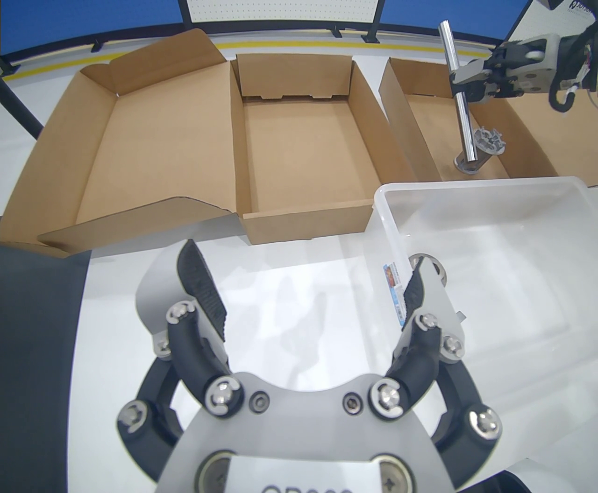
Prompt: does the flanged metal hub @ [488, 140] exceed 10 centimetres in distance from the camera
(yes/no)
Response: yes

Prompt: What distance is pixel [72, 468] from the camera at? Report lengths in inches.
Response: The camera is 7.1 inches from pixel [72, 468].

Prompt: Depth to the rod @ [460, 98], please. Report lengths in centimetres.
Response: I'd estimate 28.2 centimetres.

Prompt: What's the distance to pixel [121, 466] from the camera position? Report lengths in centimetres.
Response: Looks like 18.6 centimetres.

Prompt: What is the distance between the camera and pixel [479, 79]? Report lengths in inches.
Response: I'd estimate 9.9 inches.

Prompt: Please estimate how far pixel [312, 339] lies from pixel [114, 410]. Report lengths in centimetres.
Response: It comes to 21.1 centimetres.

